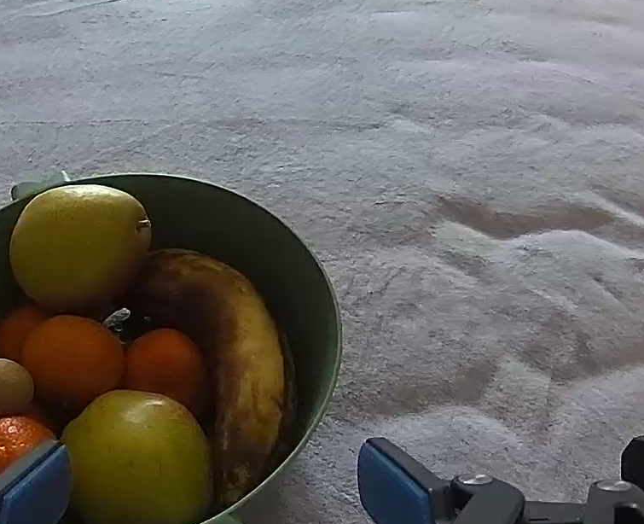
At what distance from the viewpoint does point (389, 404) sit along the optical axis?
0.31 m

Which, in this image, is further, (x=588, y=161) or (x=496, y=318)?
(x=588, y=161)

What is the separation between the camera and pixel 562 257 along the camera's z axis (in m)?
0.39

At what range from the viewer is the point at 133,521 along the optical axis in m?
0.22

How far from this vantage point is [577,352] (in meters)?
0.34

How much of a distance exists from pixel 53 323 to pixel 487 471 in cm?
21.3

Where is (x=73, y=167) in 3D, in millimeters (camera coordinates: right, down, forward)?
(-173, -69, 423)

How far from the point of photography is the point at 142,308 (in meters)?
0.30

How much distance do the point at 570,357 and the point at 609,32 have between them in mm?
510

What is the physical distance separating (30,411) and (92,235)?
83 millimetres

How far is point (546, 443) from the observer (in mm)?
303

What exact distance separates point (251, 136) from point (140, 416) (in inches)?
10.67

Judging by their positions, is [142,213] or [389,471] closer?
[389,471]

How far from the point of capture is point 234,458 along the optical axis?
9.53 inches

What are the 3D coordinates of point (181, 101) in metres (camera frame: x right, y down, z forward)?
(-0.110, -0.130, 0.492)

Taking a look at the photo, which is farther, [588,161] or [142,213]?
[588,161]

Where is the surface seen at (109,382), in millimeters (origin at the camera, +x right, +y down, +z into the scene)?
(-91, 52, 261)

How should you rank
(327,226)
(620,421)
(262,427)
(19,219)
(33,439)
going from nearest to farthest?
(33,439), (262,427), (19,219), (620,421), (327,226)

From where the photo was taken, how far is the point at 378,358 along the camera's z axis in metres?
0.33

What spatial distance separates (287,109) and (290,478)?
0.983ft

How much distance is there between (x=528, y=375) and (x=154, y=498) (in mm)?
209

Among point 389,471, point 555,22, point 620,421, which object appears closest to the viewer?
point 389,471

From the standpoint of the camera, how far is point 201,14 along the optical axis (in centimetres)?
61.3
